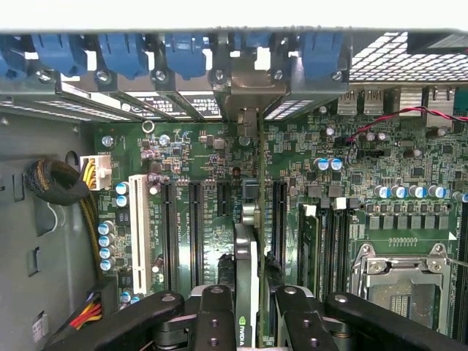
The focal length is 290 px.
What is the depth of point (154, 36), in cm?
9.2
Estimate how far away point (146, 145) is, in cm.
20.9
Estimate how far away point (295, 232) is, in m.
0.22
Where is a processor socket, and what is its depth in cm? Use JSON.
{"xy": [410, 285], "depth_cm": 21.8}
